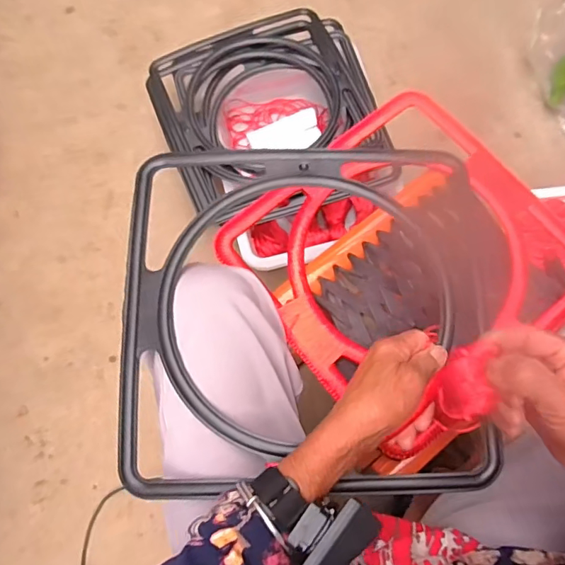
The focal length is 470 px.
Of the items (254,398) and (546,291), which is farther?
(546,291)

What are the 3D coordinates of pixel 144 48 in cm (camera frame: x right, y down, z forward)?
(-28.1, -47.8, 107.7)

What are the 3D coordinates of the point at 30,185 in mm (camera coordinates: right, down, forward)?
(-478, -179, 976)

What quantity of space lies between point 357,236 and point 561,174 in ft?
2.190

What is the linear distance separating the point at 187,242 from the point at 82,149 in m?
0.676

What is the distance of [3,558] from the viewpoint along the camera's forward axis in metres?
0.751

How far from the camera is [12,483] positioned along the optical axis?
787 millimetres

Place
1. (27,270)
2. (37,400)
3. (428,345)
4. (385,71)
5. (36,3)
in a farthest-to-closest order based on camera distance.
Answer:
1. (36,3)
2. (385,71)
3. (27,270)
4. (37,400)
5. (428,345)

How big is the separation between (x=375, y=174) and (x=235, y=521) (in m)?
0.718

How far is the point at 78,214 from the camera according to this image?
969 mm

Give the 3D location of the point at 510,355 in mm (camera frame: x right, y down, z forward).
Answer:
(163, 52, 320)

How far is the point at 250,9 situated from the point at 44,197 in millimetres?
584

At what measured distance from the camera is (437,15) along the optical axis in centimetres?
118.1

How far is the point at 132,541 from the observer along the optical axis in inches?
29.14

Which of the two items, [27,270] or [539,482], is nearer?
[539,482]

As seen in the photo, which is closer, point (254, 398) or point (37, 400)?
point (254, 398)

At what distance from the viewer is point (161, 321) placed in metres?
0.430

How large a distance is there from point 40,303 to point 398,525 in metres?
0.750

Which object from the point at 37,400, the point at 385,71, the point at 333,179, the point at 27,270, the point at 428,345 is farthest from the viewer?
the point at 385,71

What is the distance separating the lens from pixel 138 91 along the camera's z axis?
1.049 metres

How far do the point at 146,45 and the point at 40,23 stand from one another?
0.778 ft

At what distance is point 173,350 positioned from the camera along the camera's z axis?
42.2cm

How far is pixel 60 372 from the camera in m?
0.848
